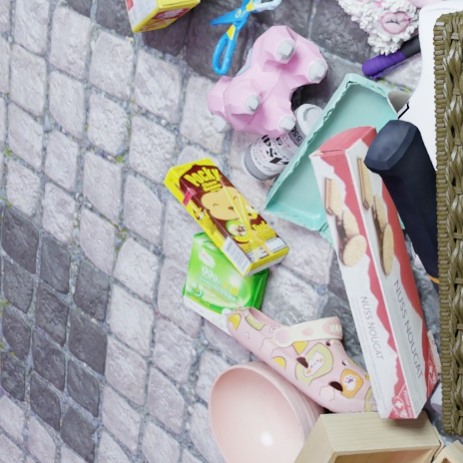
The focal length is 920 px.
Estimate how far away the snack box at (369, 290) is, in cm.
85.6
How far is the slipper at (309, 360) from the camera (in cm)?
96.8
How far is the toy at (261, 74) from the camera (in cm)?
91.8
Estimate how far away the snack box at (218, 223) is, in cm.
101.1
